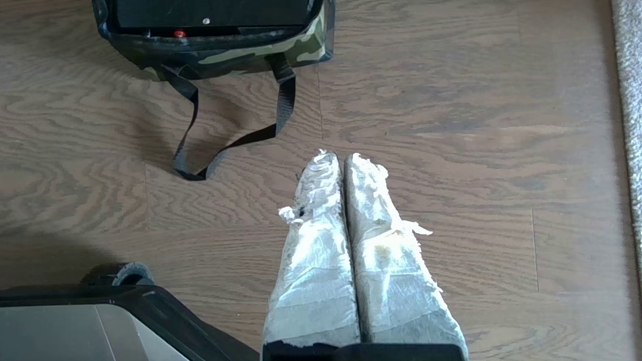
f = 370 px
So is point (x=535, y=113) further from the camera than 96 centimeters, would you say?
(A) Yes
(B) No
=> (B) No
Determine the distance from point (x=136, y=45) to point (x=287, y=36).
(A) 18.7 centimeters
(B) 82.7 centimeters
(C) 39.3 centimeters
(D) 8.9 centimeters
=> (A) 18.7 centimeters
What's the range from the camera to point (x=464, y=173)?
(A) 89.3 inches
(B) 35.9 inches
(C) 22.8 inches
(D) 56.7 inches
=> (C) 22.8 inches
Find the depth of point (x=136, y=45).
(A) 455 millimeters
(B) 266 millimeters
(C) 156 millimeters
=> (A) 455 millimeters
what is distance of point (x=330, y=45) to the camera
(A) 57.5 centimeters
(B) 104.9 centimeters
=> (A) 57.5 centimeters
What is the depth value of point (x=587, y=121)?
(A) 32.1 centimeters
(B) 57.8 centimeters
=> (B) 57.8 centimeters
